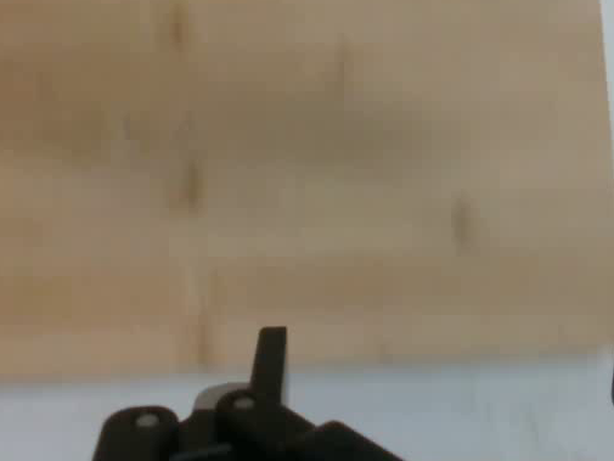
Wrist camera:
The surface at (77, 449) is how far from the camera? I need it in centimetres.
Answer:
34.1 centimetres.
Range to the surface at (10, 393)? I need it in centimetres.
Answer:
34.1 centimetres.
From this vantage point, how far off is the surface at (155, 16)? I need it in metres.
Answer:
0.325 metres.
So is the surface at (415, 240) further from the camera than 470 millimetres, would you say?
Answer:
No.
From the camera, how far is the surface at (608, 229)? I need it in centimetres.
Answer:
32.1 centimetres.
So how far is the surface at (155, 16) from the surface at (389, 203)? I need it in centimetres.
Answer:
13.2 centimetres.
